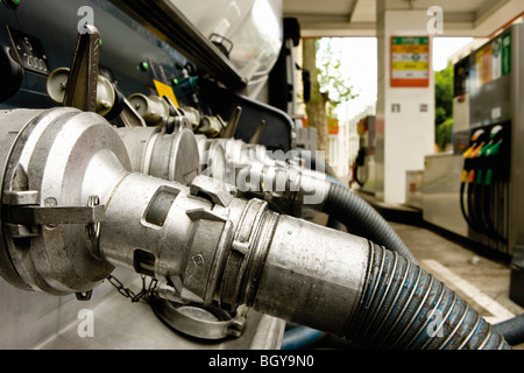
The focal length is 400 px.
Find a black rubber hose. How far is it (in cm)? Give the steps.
Pixel: (415, 311)
Opposite edges: (362, 291), (510, 347)
Size in pixels = √((510 - 362)² + (347 - 291)²) = 158 px
Actual size ≈ 21.4 cm
Distance = focal length · actual size / size in pixels = 400 · 21.4 / 158 = 54.2 cm
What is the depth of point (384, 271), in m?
0.539
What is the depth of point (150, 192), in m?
0.540
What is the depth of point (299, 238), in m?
0.534
